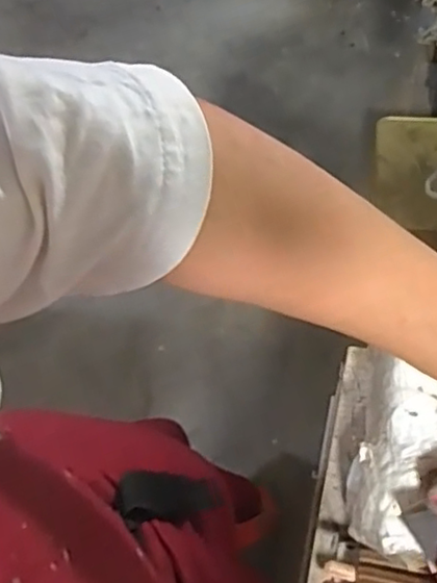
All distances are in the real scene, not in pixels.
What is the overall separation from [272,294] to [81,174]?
0.09 metres

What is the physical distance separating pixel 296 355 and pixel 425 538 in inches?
40.07

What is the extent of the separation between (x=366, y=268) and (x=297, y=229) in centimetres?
3.4

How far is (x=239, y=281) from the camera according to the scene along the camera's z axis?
0.25 m

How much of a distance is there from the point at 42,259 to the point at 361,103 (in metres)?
1.55

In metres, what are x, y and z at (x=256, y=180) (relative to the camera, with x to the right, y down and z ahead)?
(0.015, -0.043, 0.238)

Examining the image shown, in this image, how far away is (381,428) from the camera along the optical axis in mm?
346

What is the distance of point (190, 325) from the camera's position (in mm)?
1419

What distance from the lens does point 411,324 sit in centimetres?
26.3

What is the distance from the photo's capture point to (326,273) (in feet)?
0.82

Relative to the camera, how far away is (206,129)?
231 millimetres

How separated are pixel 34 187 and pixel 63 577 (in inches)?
5.71

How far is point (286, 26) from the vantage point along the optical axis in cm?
174.1

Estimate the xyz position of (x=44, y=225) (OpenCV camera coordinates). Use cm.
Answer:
(-5.5, -2.3, 21.2)

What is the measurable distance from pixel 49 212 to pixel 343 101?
1.57 metres

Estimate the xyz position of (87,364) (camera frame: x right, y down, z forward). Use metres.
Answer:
(-0.272, 0.144, 1.468)

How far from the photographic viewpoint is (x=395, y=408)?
0.34 m

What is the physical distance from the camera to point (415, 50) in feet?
5.08
